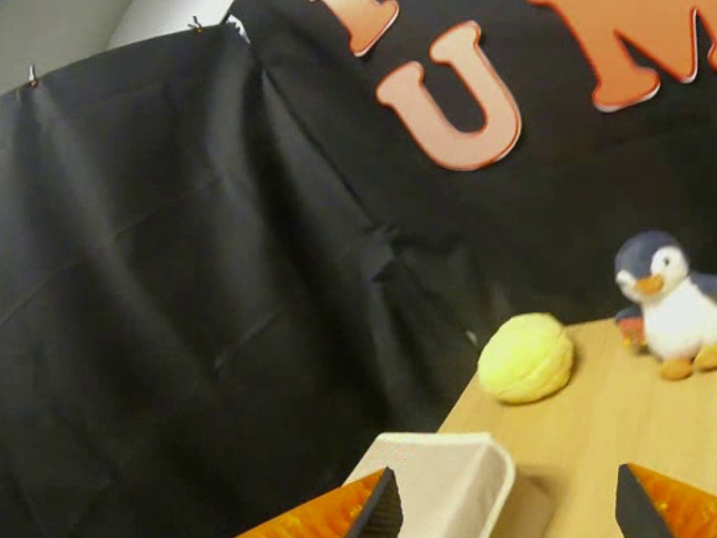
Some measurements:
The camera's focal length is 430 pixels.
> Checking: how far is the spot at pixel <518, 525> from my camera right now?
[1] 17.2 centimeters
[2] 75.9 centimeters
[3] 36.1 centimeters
[3] 36.1 centimeters
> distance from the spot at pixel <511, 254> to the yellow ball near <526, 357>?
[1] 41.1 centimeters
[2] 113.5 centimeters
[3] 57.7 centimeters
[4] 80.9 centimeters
[1] 41.1 centimeters
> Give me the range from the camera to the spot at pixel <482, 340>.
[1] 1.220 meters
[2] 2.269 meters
[1] 1.220 meters
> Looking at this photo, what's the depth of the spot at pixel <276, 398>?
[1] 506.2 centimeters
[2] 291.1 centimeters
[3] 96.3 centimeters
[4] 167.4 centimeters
[3] 96.3 centimeters
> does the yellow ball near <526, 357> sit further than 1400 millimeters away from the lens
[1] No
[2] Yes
[1] No
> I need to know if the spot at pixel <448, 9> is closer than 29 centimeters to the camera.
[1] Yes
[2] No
[2] No
